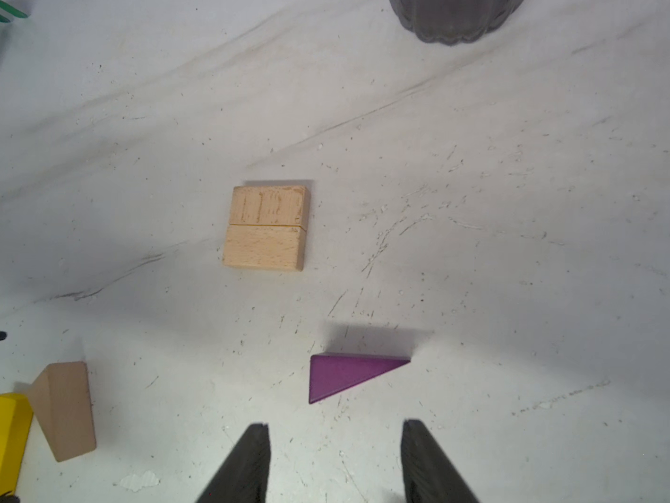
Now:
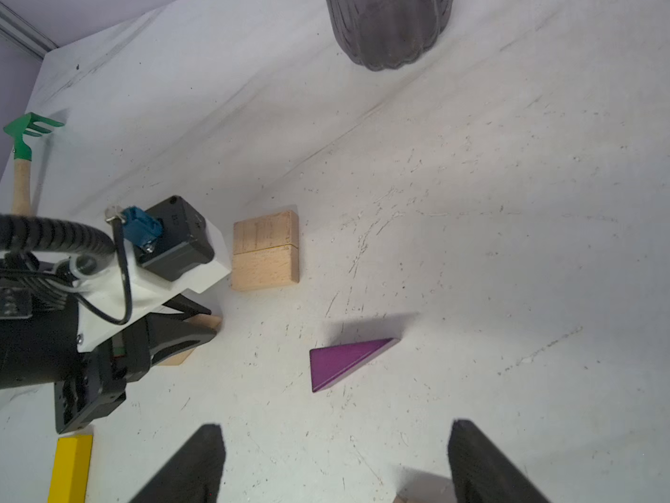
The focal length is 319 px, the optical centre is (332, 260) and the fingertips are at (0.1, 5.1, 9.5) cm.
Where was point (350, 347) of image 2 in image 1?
[358, 362]
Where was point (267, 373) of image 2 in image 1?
[253, 366]
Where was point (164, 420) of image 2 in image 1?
[124, 395]
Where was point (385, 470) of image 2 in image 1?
[374, 493]
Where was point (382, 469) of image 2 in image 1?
[370, 491]
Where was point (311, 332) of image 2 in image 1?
[310, 330]
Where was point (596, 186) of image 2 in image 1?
[652, 232]
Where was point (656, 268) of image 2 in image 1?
out of view
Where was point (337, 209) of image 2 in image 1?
[358, 195]
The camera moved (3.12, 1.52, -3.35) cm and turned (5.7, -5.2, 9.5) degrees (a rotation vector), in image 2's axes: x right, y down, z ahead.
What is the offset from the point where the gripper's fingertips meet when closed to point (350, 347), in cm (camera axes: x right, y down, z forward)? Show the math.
Match in image 1: (358, 362)
Lens distortion: small
Without the rotation = (358, 362) rotated by (-5.7, 5.2, -9.5) degrees = (409, 391)
Disparity in x = 409 − 350 = 59 px
Pixels from centre = 409 − 332 = 77 px
Depth = (focal length × move right − pixels from centre × move ahead) ÷ disparity = (319 × 3.12 − 77 × (-3.35)) ÷ 59 = (995.28 − (-257.95)) ÷ 59 = 1253.23 ÷ 59 = 21.2 cm
Right of the camera ≈ 1.2 cm
Down from the camera ≈ 5.5 cm
From the fingertips = (right, down, depth) − fingertips = (1.2, 5.5, 21.2) − (0.1, 5.1, 9.5) = (1.1, 0.4, 11.7) cm
Between the fingers? no
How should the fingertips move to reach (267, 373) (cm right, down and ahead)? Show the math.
Match in image 1: (253, 366)
Lens distortion: small
Without the rotation = (253, 366) rotated by (-5.7, 5.2, -9.5) degrees = (302, 410)
Disparity in y = 410 − 373 = 37 px
Pixels from centre = 410 − 260 = 150 px
Depth = (focal length × move down − pixels from centre × move ahead) ÷ disparity = (319 × 1.52 − 150 × (-3.35)) ÷ 37 = (484.88 − (-502.5)) ÷ 37 = 987.38 ÷ 37 = 26.7 cm
Right of the camera ≈ -5.5 cm
Down from the camera ≈ 8.9 cm
From the fingertips = (right, down, depth) − fingertips = (-5.5, 8.9, 26.7) − (0.1, 5.1, 9.5) = (-5.6, 3.8, 17.2) cm
Between the fingers? no
